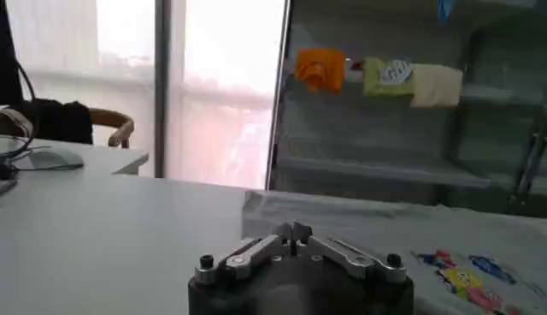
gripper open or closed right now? closed
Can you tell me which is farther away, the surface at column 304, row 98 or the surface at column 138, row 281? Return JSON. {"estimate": "surface at column 304, row 98"}
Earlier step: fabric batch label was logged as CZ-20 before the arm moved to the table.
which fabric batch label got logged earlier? CZ-20
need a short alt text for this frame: A robot gripper faces a white table with a pale printed fabric on it, with windows and hanging cloths behind.
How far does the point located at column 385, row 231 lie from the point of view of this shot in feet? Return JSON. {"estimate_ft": 1.6}
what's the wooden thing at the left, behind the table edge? a chair
